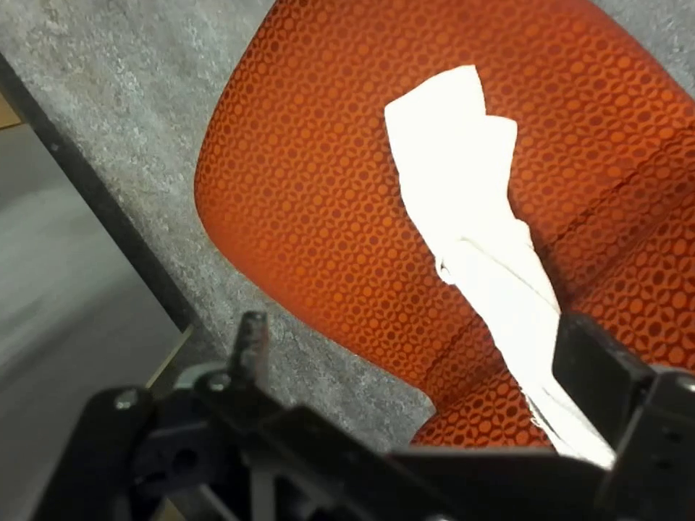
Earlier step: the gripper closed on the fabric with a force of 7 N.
Question: What's the distance from my viewpoint to point (329,381)?
Answer: 54.9 inches

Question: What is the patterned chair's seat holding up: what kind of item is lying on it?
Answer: A white cloth

Question: Are the camera and point (665,404) more than 8.3 inches apart?
Answer: no

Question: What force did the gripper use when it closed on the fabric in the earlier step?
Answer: The gripper closed on the fabric with a force of 7 N.

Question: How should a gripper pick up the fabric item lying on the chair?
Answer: Pinch a fold of the fabric gently and lift it slowly so it doesn't snag on the chair.

Question: How far from the camera would you say the towel at (456,181) is?
Answer: 24.8 inches

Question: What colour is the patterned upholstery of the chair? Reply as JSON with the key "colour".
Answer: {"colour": "orange"}

